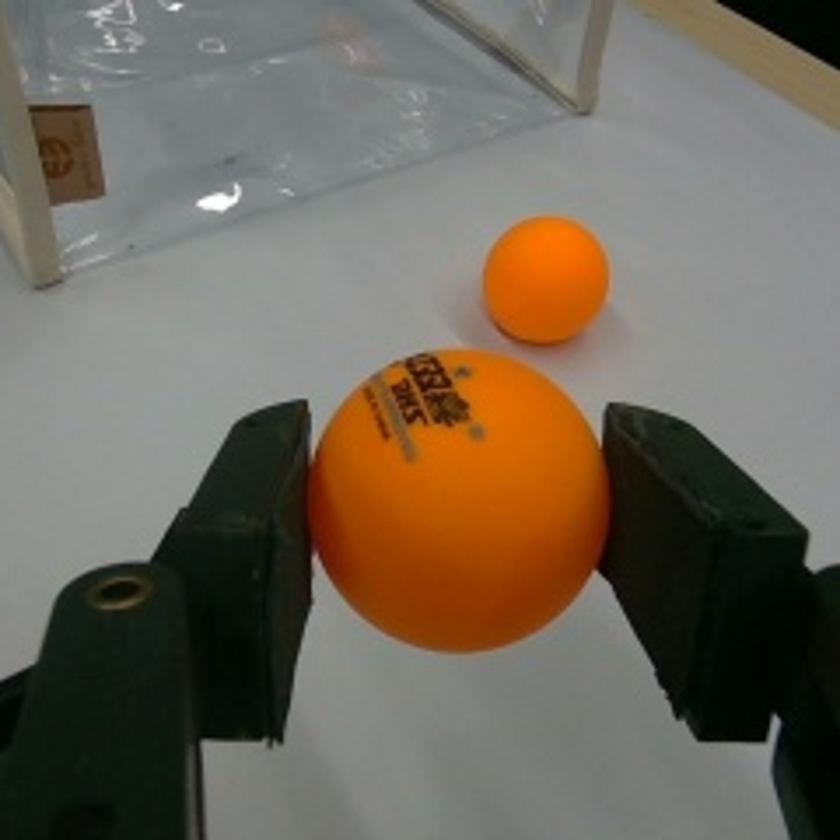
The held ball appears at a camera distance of 6.9 cm.
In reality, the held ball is 3.1 cm wide.
